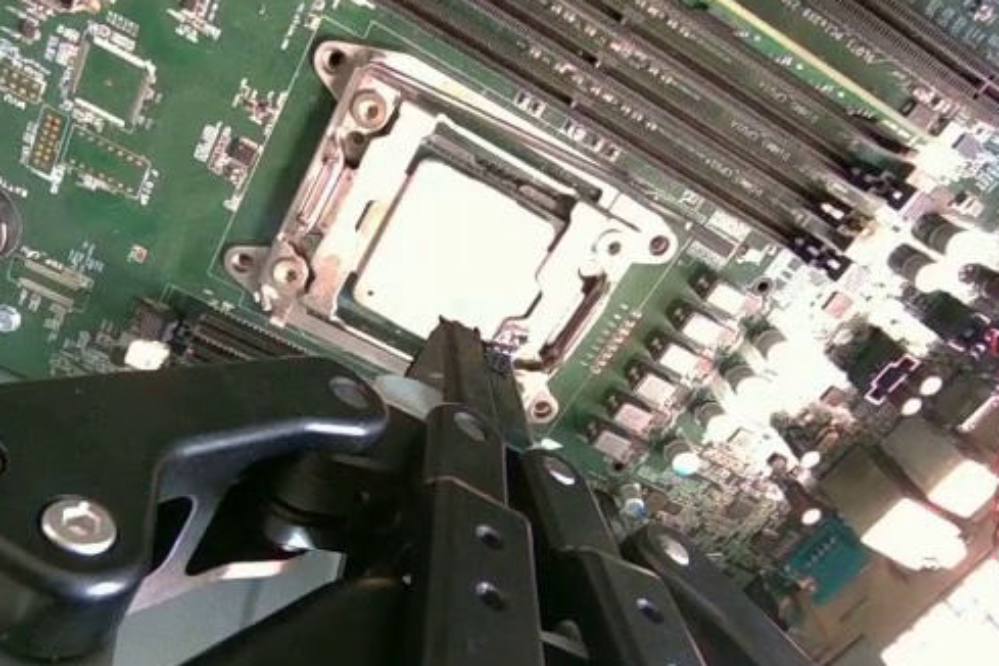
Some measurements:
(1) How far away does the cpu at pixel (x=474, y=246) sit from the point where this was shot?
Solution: 20.4 centimetres
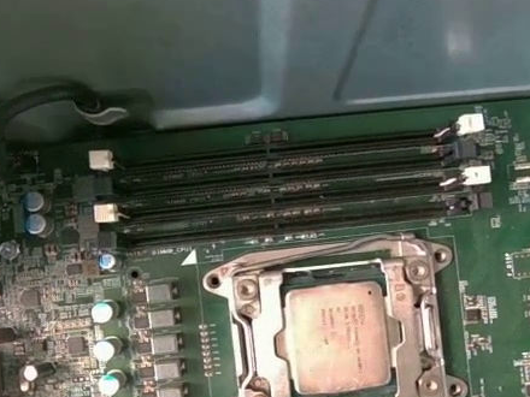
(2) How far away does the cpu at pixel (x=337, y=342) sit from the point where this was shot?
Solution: 18.8 centimetres
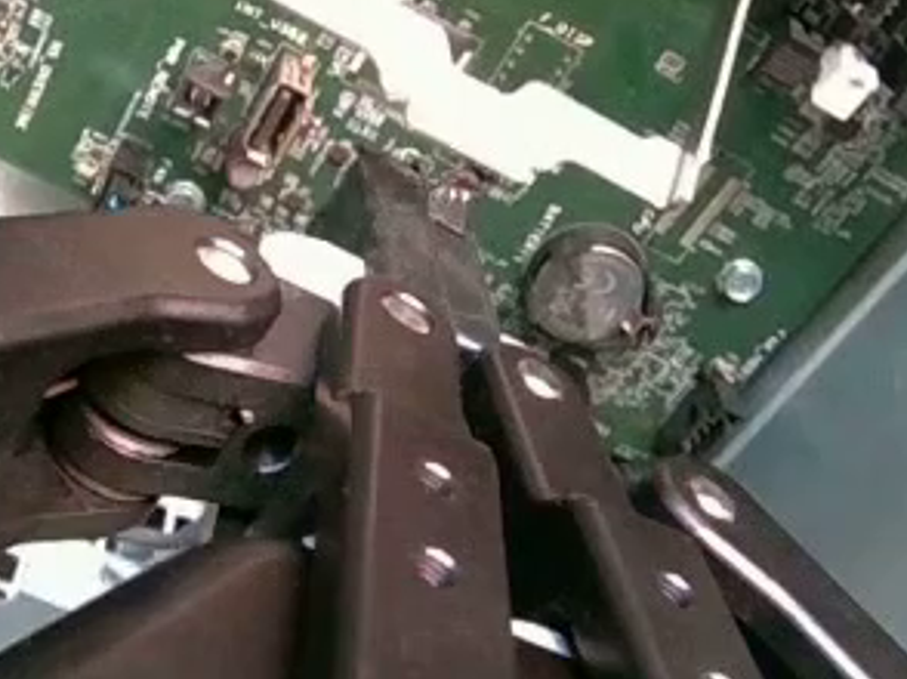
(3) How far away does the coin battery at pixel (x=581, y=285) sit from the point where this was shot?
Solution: 21.6 centimetres
